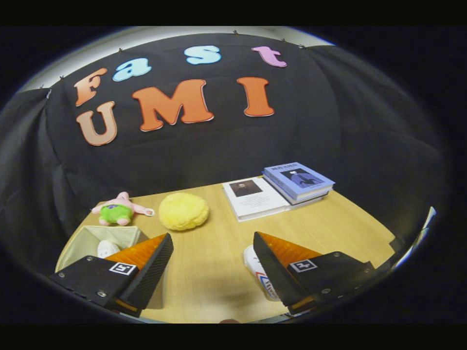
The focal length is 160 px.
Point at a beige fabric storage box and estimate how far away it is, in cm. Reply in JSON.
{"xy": [91, 237], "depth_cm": 30.3}
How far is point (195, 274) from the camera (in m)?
0.32
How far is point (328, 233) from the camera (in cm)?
35.8
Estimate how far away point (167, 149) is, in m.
0.76
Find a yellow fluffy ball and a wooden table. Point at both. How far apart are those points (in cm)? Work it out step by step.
Yellow fluffy ball: at (183, 211), depth: about 45.1 cm
Wooden table: at (208, 272), depth: about 32.3 cm
Difference in the image plane: about 16.7 cm
Depth difference = 45.1 - 32.3 = 12.8 cm
Straight-line distance = sqrt(difference in the image plane^2 + depth difference^2) = sqrt(16.7^2 + 12.8^2) = 21.0 cm
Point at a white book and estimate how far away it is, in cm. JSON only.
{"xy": [254, 197], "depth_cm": 58.2}
